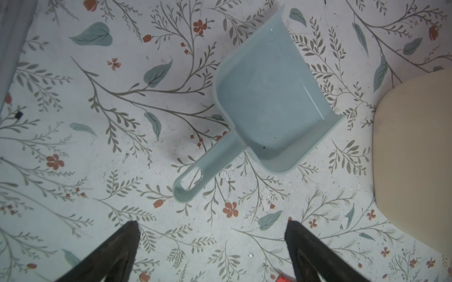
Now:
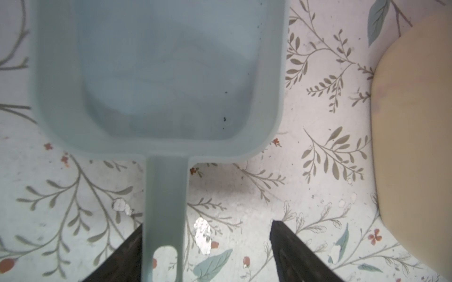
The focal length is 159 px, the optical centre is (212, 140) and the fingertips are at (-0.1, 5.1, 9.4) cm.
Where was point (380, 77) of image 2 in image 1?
[379, 112]
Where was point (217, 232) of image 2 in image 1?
[275, 198]
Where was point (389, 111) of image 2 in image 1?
[384, 133]
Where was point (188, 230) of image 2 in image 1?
[258, 195]
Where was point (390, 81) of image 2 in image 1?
[386, 116]
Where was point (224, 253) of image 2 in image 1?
[277, 212]
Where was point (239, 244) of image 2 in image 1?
[286, 208]
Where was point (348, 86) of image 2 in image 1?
[360, 115]
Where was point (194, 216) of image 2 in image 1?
[263, 186]
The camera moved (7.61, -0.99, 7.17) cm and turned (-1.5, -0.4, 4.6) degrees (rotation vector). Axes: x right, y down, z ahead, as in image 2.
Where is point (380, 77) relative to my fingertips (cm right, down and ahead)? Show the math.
Match in image 1: (379, 112)
Lens distortion: small, but non-square pixels can throw off triangulation
Estimated depth ≈ 11.4 cm
Right of the camera ≈ 12.1 cm
Down from the camera ≈ -4.2 cm
From the fingertips = (right, down, depth) - fingertips = (12.1, -4.2, 11.4) - (-0.1, 5.1, 9.4) = (12.2, -9.3, 2.0) cm
Between the fingers? no
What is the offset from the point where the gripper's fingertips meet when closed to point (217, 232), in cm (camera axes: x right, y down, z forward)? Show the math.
Match in image 1: (275, 198)
Lens distortion: small
Corrected for the turn = (275, 198) rotated by (1.5, 0.4, -4.6) degrees = (280, 188)
Disparity in x = 280 - 217 = 63 px
Pixels from centre = 280 - 212 = 68 px
Depth = (focal length × move right - pixels from centre × move ahead) / disparity = (159 × 7.61 - 68 × 7.17) / 63 = (1209.99 - 487.56) / 63 = 722.43 / 63 = 11.5 cm
Right of the camera ≈ 0.4 cm
Down from the camera ≈ 6.3 cm
From the fingertips = (right, down, depth) - fingertips = (0.4, 6.3, 11.5) - (-0.1, 5.1, 9.4) = (0.5, 1.2, 2.1) cm
Between the fingers? no
